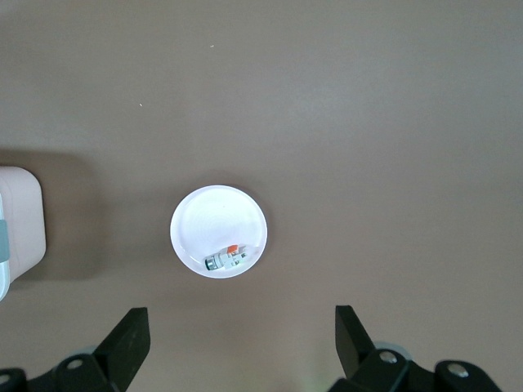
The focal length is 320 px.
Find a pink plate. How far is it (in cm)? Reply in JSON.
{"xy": [214, 214], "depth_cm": 61.2}
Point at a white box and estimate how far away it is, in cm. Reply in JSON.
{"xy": [21, 220], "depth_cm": 52.8}
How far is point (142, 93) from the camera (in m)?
0.575
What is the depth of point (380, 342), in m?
0.669
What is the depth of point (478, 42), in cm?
56.5
